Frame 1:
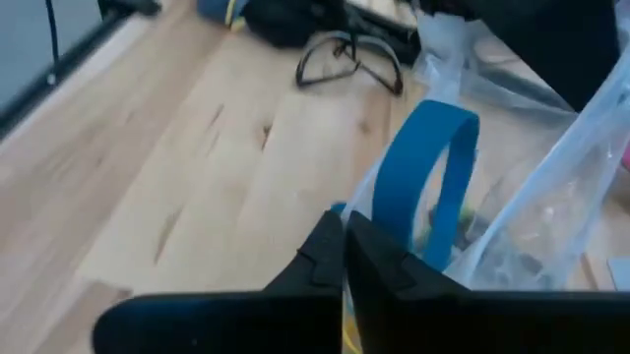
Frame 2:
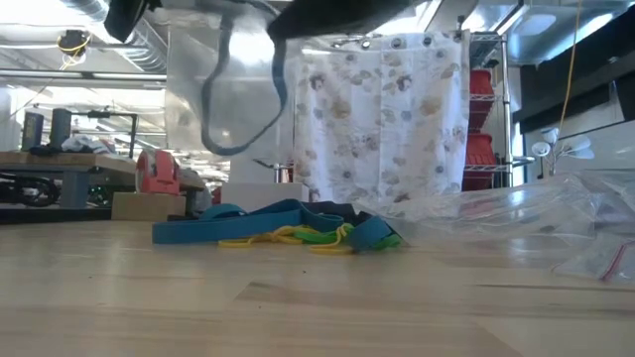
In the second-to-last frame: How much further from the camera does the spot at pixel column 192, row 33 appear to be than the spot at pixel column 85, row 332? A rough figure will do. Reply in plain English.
Around 17 centimetres deeper.
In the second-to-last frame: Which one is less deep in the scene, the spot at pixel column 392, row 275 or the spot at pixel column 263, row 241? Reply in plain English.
The spot at pixel column 392, row 275 is nearer.
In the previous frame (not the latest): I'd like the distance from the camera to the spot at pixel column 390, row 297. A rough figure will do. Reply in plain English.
The camera is 6 centimetres from the spot at pixel column 390, row 297.
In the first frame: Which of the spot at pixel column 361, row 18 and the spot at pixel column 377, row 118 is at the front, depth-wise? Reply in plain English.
Should be the spot at pixel column 377, row 118.
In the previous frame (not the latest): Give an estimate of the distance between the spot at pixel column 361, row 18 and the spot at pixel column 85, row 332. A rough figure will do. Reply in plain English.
It's about 45 centimetres.
